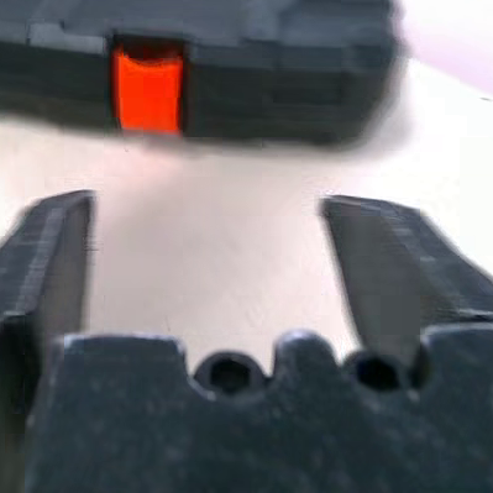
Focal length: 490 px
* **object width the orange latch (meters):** 0.03
